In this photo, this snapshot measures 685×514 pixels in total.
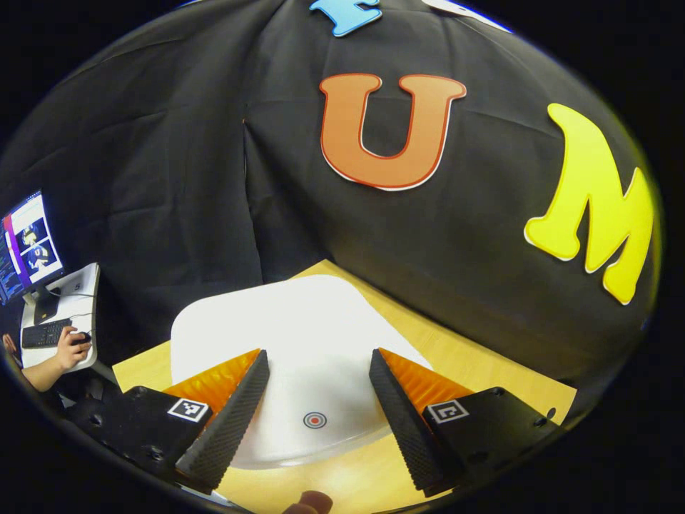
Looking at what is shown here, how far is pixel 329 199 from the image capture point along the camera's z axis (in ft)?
1.584

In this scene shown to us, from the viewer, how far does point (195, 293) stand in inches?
27.59

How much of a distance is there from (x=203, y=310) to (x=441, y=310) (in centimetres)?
46.2

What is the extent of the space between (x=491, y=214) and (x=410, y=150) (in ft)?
0.590

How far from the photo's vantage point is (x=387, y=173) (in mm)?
383

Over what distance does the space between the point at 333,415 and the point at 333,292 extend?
0.136 meters

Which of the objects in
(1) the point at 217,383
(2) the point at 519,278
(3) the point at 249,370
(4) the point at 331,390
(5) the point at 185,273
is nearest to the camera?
(1) the point at 217,383

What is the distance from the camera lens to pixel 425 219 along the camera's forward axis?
1.248ft

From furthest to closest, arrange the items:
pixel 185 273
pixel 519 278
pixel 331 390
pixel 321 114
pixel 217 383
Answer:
pixel 185 273 > pixel 321 114 > pixel 519 278 > pixel 331 390 > pixel 217 383

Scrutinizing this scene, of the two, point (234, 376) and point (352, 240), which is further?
point (352, 240)

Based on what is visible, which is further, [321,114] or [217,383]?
[321,114]

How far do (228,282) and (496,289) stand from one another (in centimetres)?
79.3

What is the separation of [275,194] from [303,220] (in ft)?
0.400

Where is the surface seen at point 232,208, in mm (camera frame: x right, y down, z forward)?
(-328, -168, 618)

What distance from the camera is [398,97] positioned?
1.011 ft

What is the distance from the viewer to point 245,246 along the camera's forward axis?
0.684m

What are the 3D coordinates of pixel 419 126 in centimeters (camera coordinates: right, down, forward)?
(13.6, -25.1, 31.4)

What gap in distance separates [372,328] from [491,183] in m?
0.303

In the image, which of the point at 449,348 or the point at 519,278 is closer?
the point at 519,278

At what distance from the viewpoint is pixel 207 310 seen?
19.0 cm

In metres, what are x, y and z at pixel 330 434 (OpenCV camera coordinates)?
(-0.006, 0.137, 0.110)

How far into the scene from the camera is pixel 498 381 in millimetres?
363

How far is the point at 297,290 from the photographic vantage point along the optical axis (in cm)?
22.7
